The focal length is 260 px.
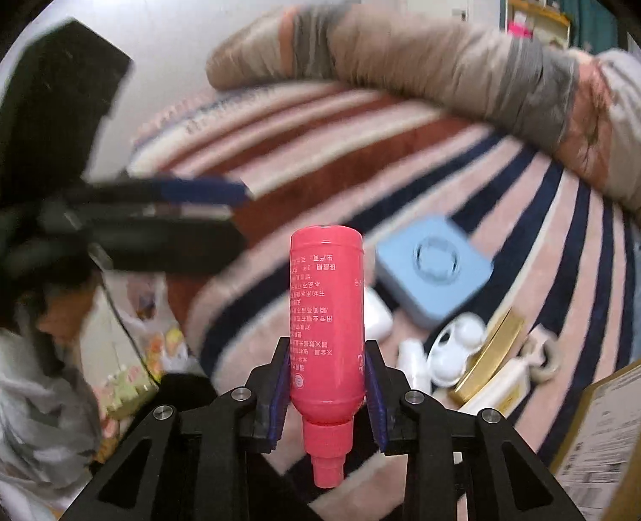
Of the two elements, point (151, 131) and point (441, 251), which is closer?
point (441, 251)

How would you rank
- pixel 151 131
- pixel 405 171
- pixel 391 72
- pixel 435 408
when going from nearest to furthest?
pixel 435 408, pixel 405 171, pixel 391 72, pixel 151 131

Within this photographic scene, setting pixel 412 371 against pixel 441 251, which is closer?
pixel 412 371

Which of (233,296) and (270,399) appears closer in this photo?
(270,399)

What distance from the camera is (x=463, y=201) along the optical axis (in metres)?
0.274

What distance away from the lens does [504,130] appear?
40.4 centimetres

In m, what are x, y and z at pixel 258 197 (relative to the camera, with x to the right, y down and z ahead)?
(-0.075, -0.077, 0.304)

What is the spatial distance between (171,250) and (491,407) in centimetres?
18.5

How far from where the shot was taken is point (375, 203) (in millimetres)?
279

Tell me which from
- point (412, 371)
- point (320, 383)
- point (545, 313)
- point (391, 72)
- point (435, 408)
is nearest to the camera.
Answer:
point (435, 408)

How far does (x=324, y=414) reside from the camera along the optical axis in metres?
0.086

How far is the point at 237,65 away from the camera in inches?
23.89

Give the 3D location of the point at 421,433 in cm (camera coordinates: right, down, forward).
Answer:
(2.8, 4.7, 5.6)

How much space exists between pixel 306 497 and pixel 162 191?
0.219 metres

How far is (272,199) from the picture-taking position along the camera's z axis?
0.298m

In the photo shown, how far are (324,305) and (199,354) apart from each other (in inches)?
6.61

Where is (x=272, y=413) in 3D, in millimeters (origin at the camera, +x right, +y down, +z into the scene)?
(-15, 47, 69)

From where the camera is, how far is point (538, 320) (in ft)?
0.568

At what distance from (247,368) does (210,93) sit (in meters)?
0.959

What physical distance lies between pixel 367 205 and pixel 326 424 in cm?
23.2

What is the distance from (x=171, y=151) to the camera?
45.7 centimetres

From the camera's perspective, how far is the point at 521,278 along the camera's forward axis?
0.661 ft

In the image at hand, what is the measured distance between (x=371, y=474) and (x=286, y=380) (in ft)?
0.362
